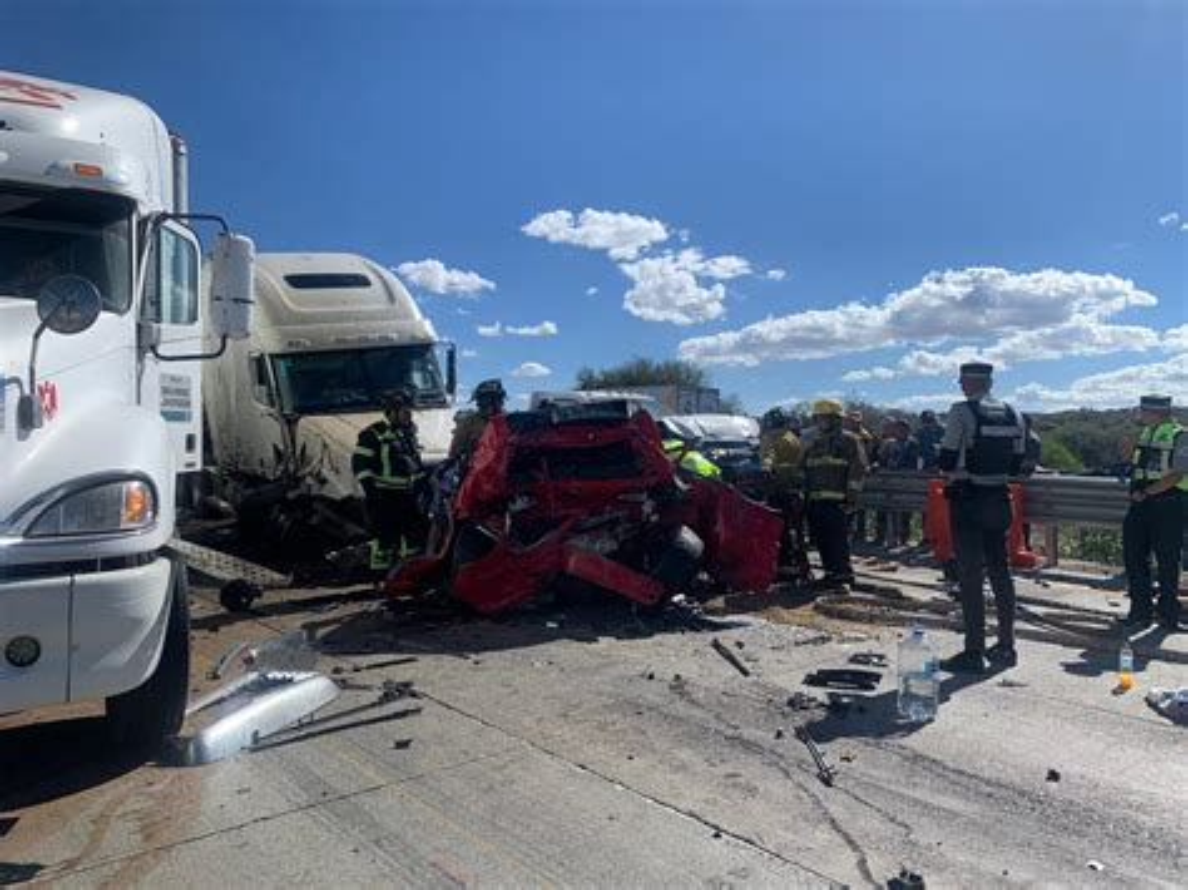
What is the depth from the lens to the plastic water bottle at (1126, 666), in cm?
622.5
